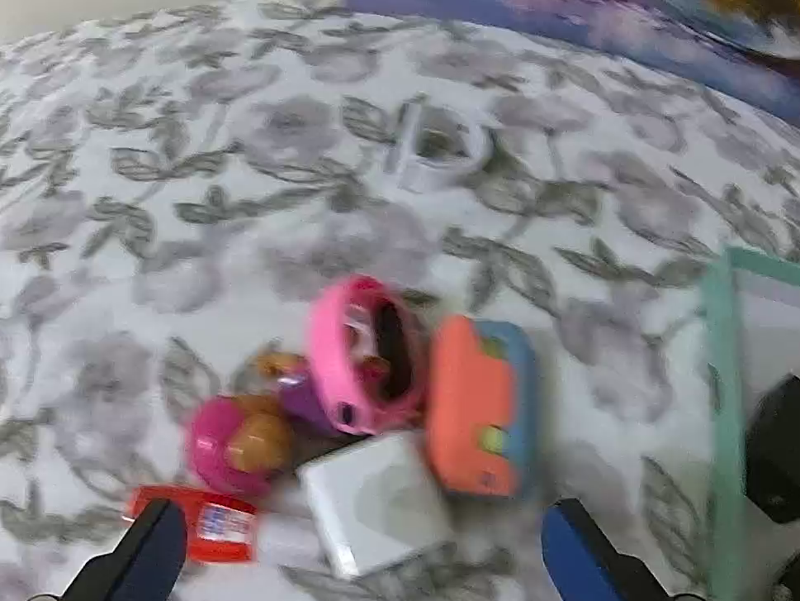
As a shutter curtain closes across the frame starting from the left, which is hidden last, the red tube or the orange-and-blue toy seen at 480,413?
A: the orange-and-blue toy B: the red tube
A
Were the red tube swapped with the orange-and-blue toy seen at 480,413, would the red tube move toward the right side of the frame?
A: yes B: no
A
If the pink round toy seen at 235,442 slid sideways at a constant speed, which way, right or left, would get it out of the photo sooner?
A: left B: right
A
Which side of the image centre is crowded by the floral cloth seen at 98,262, left or right?
A: right B: left
B
Suppose I mirror this picture across its horizontal axis. Would the floral cloth seen at 98,262 then appear on the left or right?
A: right B: left
B
If the photo were rotated a quarter turn counterclockwise, would the pink round toy seen at 235,442 end up nearer the bottom or top?
A: top B: bottom
B
